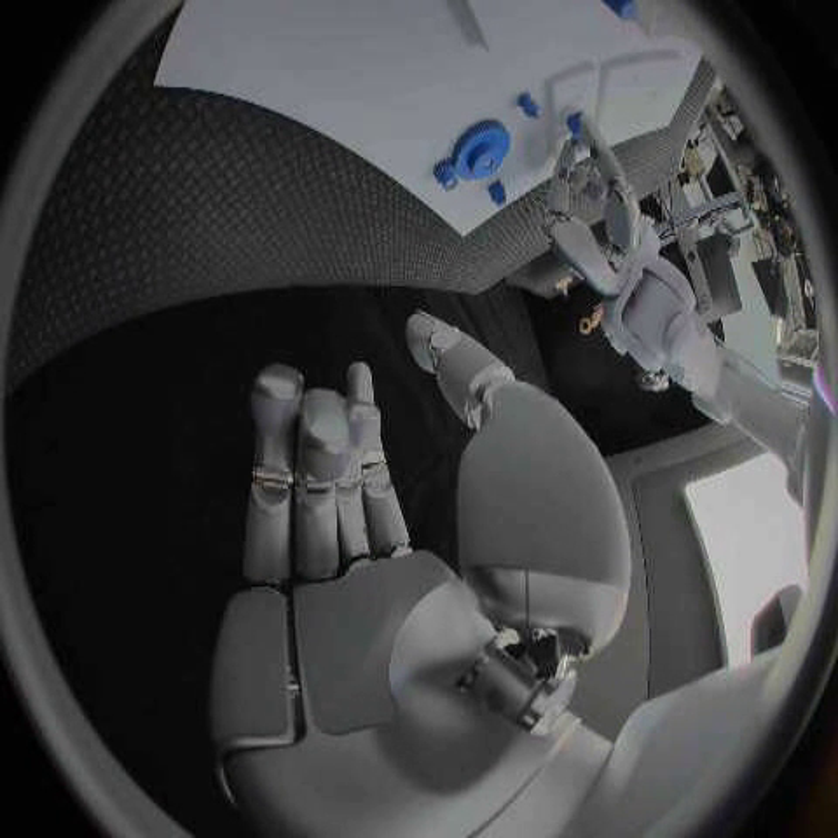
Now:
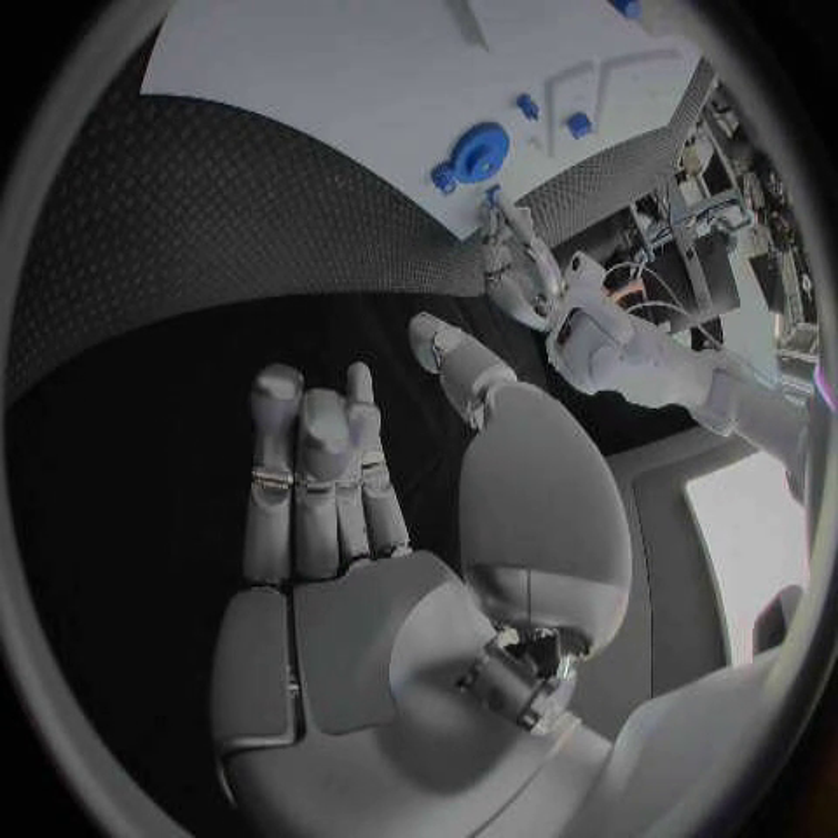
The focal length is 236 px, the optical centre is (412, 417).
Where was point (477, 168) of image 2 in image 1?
[478, 165]
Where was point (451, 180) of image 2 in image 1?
[452, 177]
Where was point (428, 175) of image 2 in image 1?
[430, 171]
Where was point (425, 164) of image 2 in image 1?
[427, 161]
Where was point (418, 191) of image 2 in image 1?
[420, 186]
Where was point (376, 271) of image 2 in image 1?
[378, 265]
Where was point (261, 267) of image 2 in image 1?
[266, 259]
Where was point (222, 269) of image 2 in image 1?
[228, 260]
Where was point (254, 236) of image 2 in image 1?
[260, 227]
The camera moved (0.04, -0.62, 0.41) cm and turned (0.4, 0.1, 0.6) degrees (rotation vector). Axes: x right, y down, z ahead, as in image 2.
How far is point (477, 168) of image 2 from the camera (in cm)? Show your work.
Match in image 1: (478, 165)
Lens distortion: too large to triangulate
Depth by eye ≈ 16.4 cm
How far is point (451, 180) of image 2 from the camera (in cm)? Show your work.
Match in image 1: (452, 177)
Lens distortion: too large to triangulate
Depth by eye ≈ 17.4 cm
